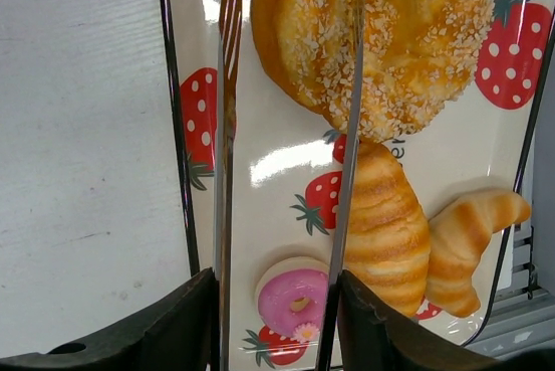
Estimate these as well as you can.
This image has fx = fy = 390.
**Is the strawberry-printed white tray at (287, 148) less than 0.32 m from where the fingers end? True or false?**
True

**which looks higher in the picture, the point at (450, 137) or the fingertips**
The point at (450, 137)

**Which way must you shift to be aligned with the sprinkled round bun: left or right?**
right

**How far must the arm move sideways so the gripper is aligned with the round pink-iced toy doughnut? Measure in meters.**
right by 0.004

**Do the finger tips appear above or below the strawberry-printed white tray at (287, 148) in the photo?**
Below

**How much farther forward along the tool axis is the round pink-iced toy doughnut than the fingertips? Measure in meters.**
0.074

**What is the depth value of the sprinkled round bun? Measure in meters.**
0.196

